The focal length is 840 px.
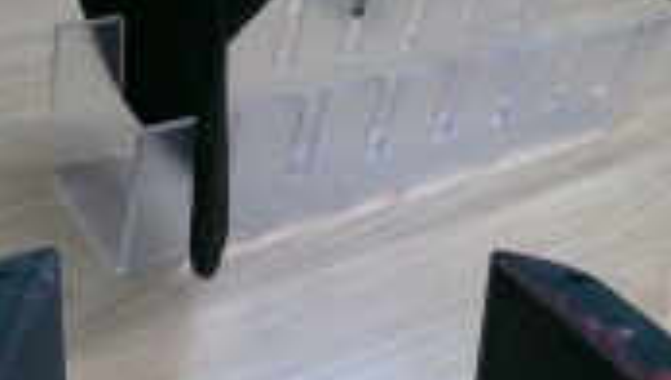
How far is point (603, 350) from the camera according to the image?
0.273ft

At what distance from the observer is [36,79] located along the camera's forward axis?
382mm

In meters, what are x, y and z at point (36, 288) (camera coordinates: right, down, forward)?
(-0.033, 0.011, 0.088)

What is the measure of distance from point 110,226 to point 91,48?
0.068 m

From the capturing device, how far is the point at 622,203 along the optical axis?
1.419 feet

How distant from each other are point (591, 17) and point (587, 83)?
17.7cm

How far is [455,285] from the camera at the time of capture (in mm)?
353

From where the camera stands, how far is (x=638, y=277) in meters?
0.389

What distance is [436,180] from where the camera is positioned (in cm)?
40.3

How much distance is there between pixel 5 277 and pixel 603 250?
34.6 centimetres

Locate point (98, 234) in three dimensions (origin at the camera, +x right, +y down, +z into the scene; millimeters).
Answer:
(-91, 17, 313)

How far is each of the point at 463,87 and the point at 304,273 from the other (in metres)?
0.104

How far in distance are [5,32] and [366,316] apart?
0.748ft

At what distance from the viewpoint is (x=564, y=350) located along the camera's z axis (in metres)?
0.089

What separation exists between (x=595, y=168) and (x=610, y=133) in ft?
0.131

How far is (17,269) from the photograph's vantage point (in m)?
0.091

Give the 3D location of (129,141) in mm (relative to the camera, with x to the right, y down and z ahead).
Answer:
(-88, -21, 352)

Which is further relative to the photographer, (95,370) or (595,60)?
(595,60)

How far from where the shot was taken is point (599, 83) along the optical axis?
44.3 cm
